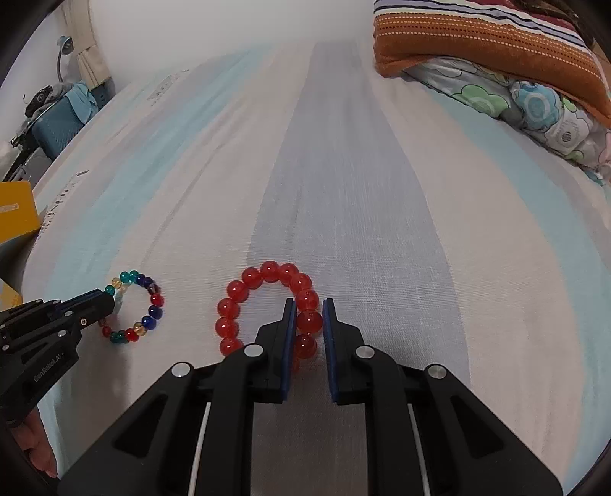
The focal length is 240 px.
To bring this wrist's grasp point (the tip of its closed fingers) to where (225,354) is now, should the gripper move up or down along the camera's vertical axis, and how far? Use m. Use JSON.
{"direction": "down", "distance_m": 0.025}

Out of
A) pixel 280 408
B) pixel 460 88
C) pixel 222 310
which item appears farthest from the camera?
pixel 460 88

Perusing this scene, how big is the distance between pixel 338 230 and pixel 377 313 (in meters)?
0.070

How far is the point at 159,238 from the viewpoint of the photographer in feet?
0.606

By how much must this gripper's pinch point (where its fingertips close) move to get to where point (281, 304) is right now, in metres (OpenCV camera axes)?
(-0.021, -0.001, 0.016)

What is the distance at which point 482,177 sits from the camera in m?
0.220

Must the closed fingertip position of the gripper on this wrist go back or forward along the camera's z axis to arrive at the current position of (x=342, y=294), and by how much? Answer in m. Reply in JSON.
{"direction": "forward", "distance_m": 0.019}

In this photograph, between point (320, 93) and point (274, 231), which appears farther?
point (320, 93)

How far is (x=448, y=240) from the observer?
16.8 centimetres

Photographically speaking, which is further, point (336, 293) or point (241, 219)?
point (241, 219)

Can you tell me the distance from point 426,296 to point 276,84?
0.512 metres

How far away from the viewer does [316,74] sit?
1.480 feet

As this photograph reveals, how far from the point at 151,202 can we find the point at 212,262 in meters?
0.137

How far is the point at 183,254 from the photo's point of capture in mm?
173

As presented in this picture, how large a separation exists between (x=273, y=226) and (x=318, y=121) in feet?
0.677

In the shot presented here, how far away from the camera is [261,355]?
7.3 cm

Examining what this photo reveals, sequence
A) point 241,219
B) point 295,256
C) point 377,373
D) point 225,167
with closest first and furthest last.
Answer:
point 377,373
point 295,256
point 241,219
point 225,167

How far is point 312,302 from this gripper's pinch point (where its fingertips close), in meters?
0.009

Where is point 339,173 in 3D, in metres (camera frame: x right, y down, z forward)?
(0.027, -0.074, 0.222)

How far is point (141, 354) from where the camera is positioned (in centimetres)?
12.3

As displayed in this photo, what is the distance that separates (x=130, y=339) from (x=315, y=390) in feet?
0.454

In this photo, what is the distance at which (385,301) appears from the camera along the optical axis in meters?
0.143

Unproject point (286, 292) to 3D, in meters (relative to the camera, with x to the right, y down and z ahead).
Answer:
(-0.017, 0.028, 0.150)

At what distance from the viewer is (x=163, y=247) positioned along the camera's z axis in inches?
7.02

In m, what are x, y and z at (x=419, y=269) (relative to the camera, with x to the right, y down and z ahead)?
(0.076, 0.015, 0.155)

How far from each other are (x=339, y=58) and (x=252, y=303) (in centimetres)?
71.6
